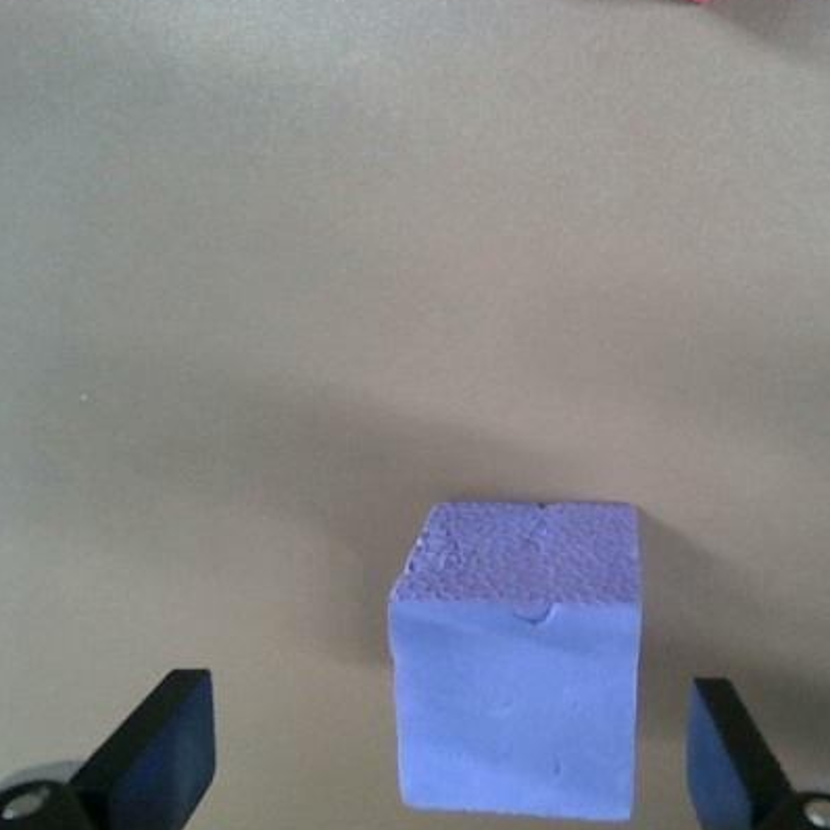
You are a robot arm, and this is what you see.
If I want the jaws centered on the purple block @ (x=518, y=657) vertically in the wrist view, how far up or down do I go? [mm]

Moving 4 mm up aligns it.

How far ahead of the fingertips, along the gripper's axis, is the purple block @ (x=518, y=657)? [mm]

Around 21 mm to go.

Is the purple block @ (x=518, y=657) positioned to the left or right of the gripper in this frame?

right

